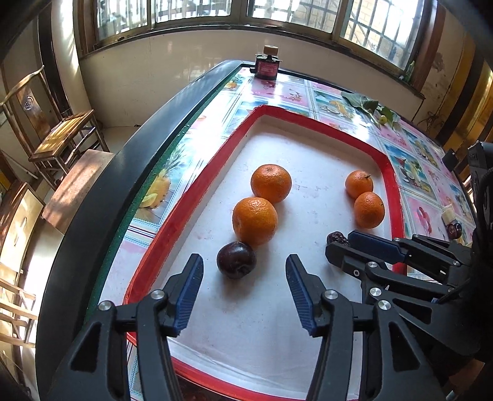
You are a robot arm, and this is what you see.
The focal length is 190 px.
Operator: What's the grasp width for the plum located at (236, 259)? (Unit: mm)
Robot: Approximately 26 millimeters.
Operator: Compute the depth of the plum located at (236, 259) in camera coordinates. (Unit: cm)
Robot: Roughly 11.9 centimeters from the viewpoint.
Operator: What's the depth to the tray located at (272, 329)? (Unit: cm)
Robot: That's 11.4 centimeters.
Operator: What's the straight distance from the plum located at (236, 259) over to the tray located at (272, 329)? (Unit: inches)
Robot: My estimate is 2.3 inches.
